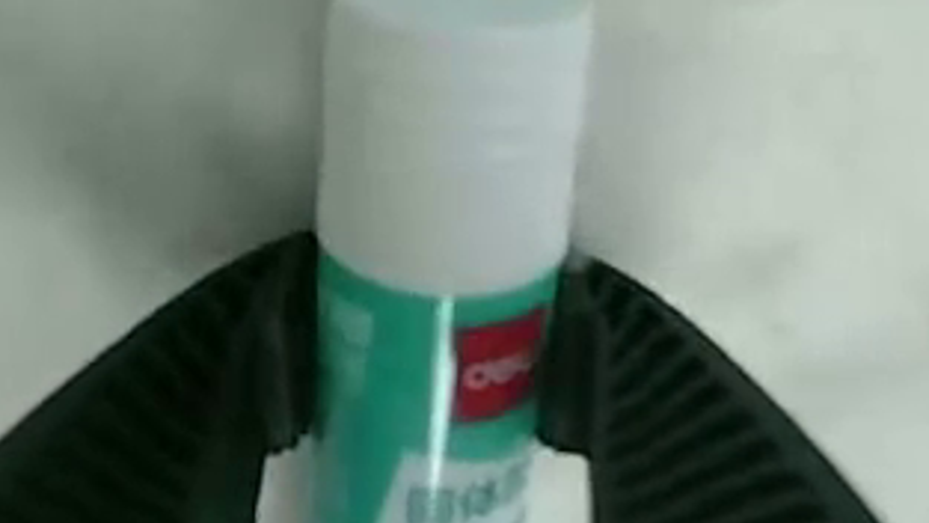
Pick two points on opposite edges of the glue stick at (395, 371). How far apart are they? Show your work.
True size ≈ 1.9 cm
Edges: (320, 368), (533, 377)
Size in the image = √((533 - 320)² + (377 - 368)²) = 213 px
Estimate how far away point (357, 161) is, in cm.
11.1
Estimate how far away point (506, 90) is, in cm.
10.7
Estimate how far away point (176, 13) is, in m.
0.127
